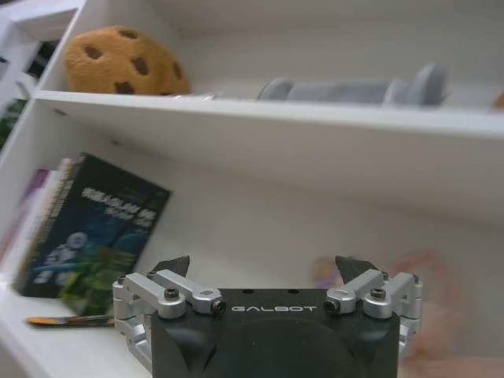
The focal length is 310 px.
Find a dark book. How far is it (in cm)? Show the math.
Location: (98, 228)
Endpoints: (61, 299), (125, 171)
Apparent size = √((125 − 61)² + (299 − 171)²) = 143 px
Real size ≈ 25.4 cm
Depth = focal length × real size / apparent size = 310 × 25.4 / 143 = 55.1 cm
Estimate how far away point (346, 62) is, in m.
0.55
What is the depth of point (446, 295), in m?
0.31
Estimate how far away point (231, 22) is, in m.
0.70
